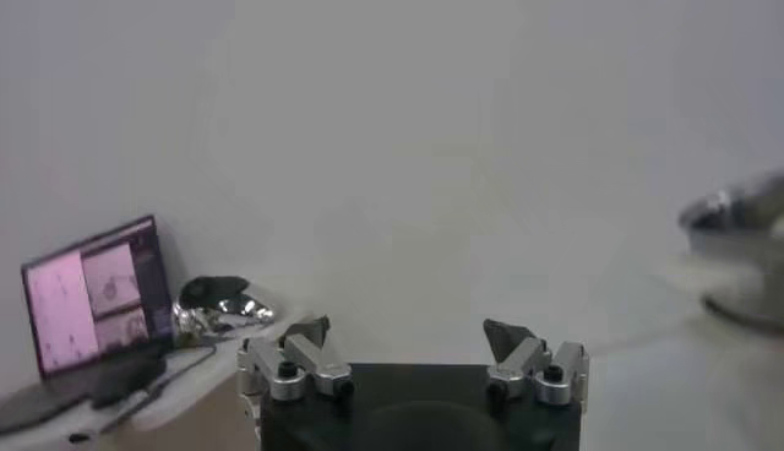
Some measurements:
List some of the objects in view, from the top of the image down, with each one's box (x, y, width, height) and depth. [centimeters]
1. shiny silver object: [679, 172, 105, 158], 41.1 cm
2. black laptop: [0, 216, 173, 218], 87.9 cm
3. shiny silver object: [173, 284, 105, 53], 73.8 cm
4. black cable: [69, 343, 148, 101], 47.4 cm

